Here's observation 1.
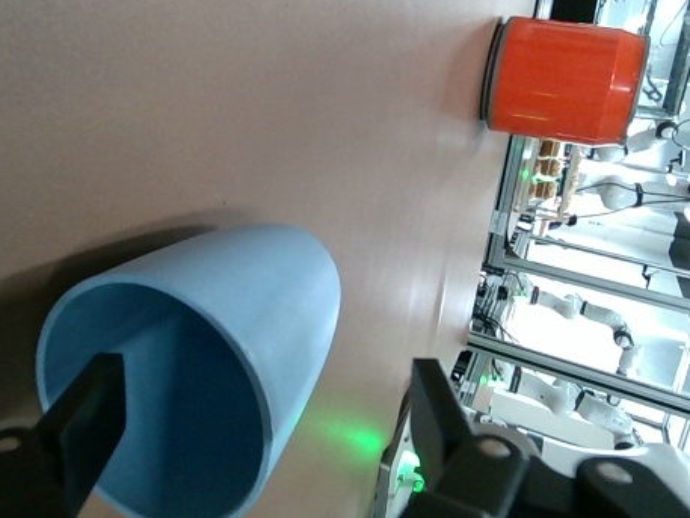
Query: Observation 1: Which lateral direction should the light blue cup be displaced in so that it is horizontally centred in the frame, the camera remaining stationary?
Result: Right
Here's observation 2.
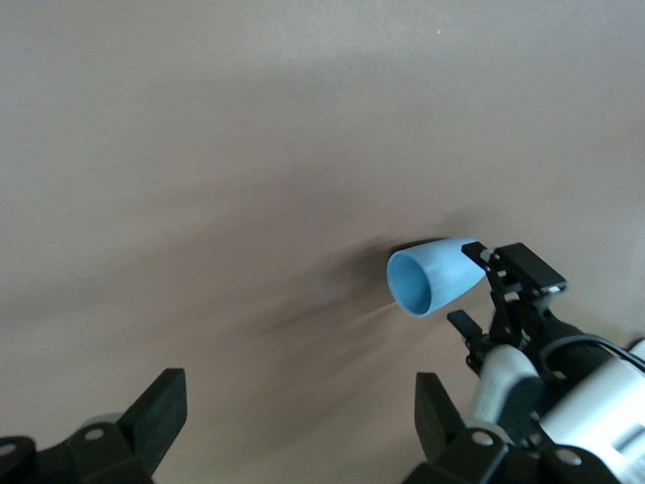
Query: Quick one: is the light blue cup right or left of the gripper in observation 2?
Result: Right
